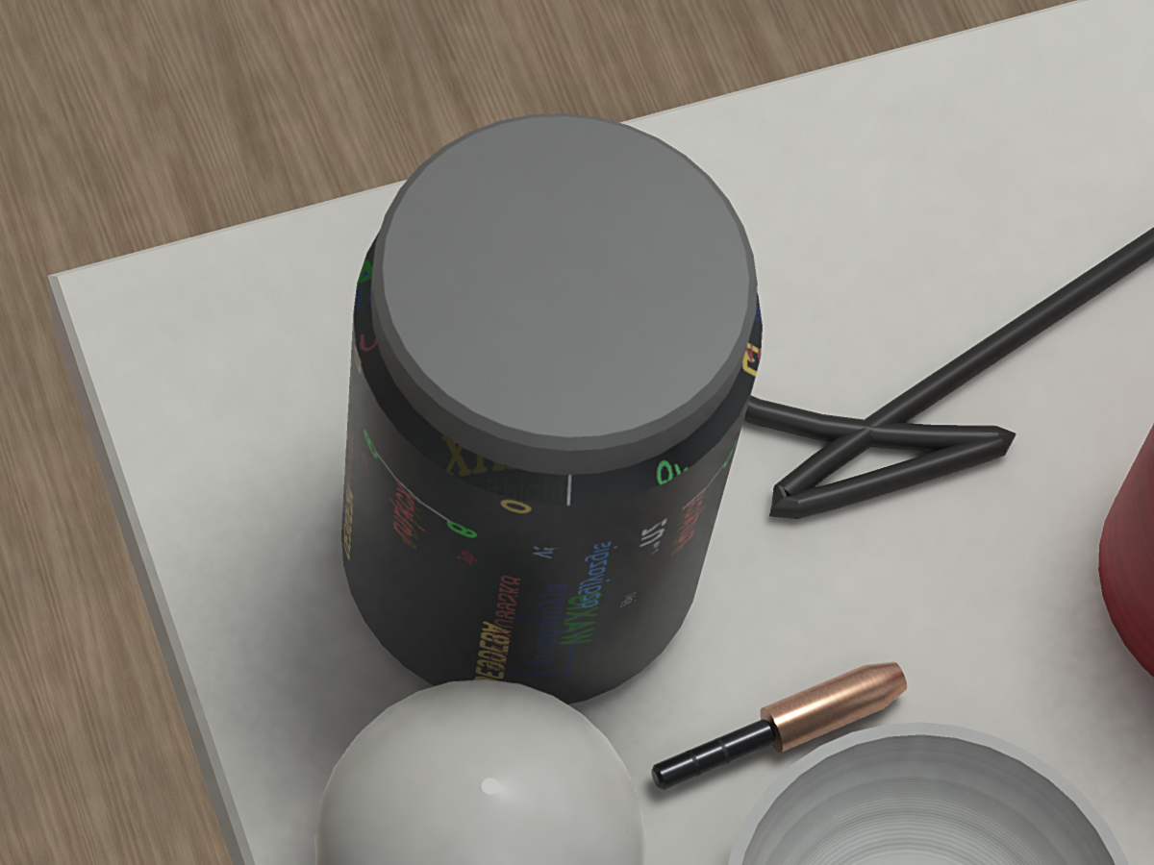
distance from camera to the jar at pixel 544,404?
The depth is 68.6 centimetres.
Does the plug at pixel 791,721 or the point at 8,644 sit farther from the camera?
The point at 8,644 is farther.
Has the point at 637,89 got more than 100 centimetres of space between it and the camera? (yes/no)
yes
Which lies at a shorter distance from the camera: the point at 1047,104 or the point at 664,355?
It's the point at 664,355.
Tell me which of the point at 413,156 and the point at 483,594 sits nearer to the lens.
The point at 483,594 is nearer.
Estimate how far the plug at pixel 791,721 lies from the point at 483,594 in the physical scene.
Best guess: 9.3 centimetres.
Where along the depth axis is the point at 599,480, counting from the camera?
I'd say 69.8 centimetres.
